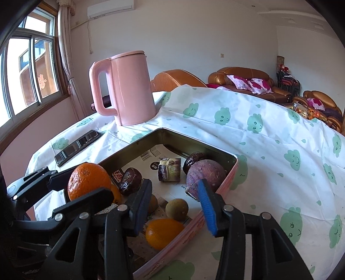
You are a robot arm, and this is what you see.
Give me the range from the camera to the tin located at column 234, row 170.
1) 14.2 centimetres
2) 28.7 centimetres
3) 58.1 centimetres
1

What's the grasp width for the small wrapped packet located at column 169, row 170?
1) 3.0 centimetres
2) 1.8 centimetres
1

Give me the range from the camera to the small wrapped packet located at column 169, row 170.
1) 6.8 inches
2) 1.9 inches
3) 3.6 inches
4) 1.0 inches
1

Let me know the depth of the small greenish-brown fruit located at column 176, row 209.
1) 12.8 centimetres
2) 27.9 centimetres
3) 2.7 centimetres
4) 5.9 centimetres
1

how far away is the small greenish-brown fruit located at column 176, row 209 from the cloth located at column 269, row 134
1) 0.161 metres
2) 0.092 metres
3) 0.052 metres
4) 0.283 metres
4

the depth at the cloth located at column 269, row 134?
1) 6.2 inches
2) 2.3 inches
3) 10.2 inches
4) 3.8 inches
3

